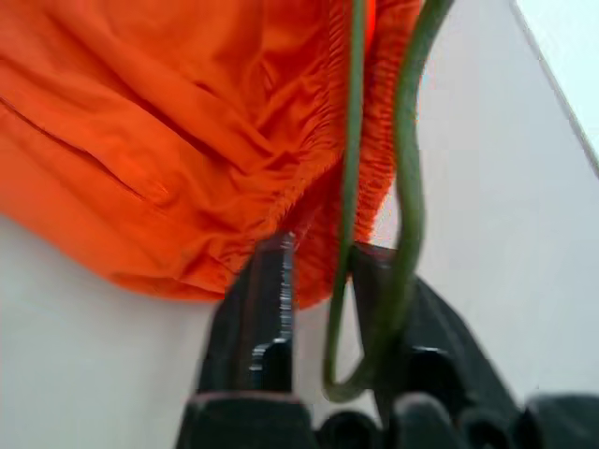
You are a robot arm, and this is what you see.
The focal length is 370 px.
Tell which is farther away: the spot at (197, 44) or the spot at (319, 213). The spot at (197, 44) is farther.
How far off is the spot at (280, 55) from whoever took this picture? The spot at (280, 55) sits about 5.7 inches away.
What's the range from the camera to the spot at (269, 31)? Maybe 5.7 inches.
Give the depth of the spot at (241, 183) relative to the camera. It's 5.4 inches away.
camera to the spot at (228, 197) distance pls It's 5.4 inches away.
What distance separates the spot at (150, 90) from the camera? Roughly 5.5 inches.
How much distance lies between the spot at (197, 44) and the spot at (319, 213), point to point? Just about 3.6 inches.
